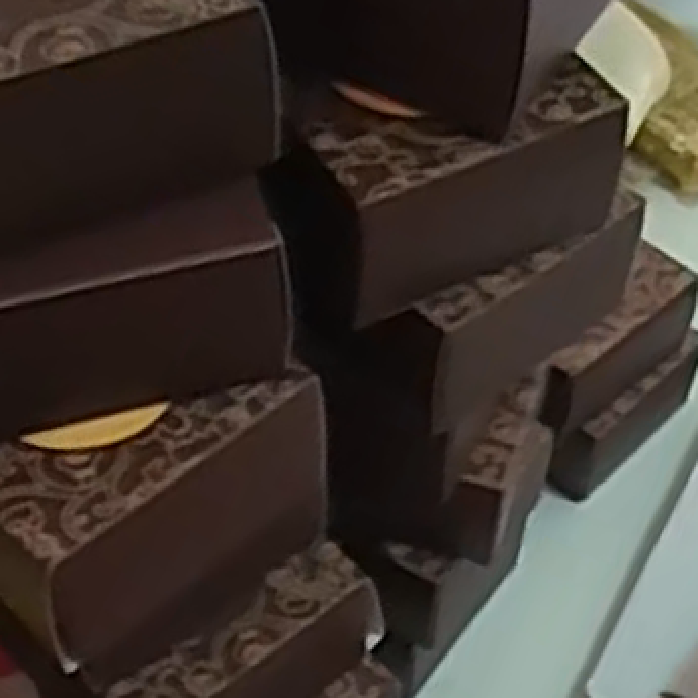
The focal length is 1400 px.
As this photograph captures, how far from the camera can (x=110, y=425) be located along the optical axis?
0.352 metres

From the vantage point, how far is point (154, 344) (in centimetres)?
37.3

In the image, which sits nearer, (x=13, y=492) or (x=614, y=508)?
(x=13, y=492)

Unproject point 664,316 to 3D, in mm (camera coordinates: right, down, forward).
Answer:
(134, -14, 589)

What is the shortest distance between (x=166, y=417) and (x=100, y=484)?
25mm

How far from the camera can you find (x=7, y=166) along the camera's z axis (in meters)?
0.324

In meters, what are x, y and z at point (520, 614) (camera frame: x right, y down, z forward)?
(0.073, 0.112, 0.587)

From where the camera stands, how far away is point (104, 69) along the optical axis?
32.3 cm

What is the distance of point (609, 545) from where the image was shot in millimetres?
616

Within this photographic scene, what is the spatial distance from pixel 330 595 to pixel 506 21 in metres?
0.186

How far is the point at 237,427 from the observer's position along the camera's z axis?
0.357m

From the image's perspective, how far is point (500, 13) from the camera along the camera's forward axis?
0.331 metres

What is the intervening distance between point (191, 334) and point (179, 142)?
2.14 inches

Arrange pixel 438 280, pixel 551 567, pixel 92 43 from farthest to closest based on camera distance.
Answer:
pixel 551 567, pixel 438 280, pixel 92 43

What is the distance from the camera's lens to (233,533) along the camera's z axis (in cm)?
38.5

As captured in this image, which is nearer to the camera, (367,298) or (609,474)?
(367,298)

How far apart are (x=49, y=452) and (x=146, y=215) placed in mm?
64

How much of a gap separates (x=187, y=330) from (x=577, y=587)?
28.7 cm

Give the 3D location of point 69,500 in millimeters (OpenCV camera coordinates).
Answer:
(-67, 37, 339)

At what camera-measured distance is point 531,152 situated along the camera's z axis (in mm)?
369

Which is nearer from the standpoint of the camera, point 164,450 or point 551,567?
point 164,450

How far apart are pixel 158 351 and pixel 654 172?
1.468 ft

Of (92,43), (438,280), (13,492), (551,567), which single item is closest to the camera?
(92,43)
